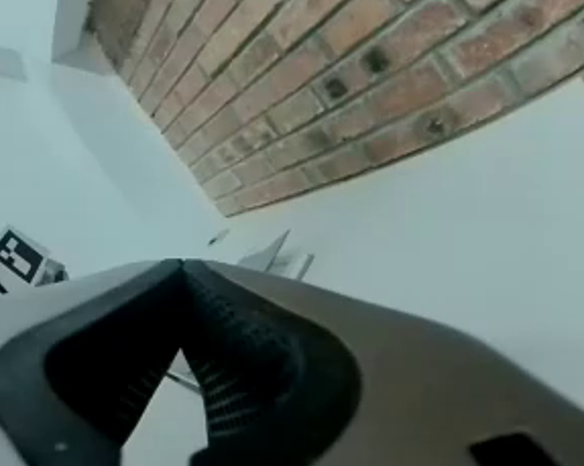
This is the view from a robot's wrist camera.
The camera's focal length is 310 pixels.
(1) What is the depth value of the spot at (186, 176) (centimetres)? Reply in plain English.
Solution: The spot at (186, 176) has a depth from the camera of 81.2 cm.
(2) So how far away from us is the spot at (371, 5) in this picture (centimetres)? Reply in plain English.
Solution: The spot at (371, 5) is at a depth of 33.4 cm.
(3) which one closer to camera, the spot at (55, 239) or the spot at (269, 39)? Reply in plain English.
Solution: Between the spot at (55, 239) and the spot at (269, 39), the one closer to the camera is the spot at (269, 39).
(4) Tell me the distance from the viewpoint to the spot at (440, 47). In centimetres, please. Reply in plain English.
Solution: The distance from the camera to the spot at (440, 47) is 34.1 cm.
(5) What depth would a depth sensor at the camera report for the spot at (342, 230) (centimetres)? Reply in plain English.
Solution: From the viewpoint of this photo, the spot at (342, 230) is 44.7 cm away.
